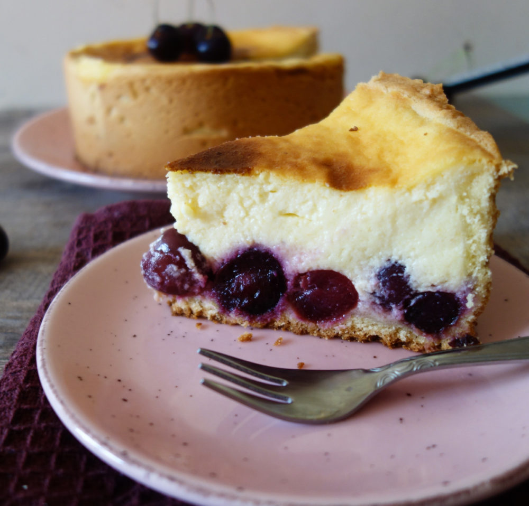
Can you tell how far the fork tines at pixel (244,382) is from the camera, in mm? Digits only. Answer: 241
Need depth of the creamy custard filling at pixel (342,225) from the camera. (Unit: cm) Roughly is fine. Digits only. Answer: 27
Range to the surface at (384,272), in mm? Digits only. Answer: 276
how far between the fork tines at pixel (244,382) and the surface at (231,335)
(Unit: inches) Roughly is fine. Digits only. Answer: 2
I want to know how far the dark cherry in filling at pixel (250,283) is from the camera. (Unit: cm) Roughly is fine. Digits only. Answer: 29
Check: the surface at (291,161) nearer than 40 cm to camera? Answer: yes
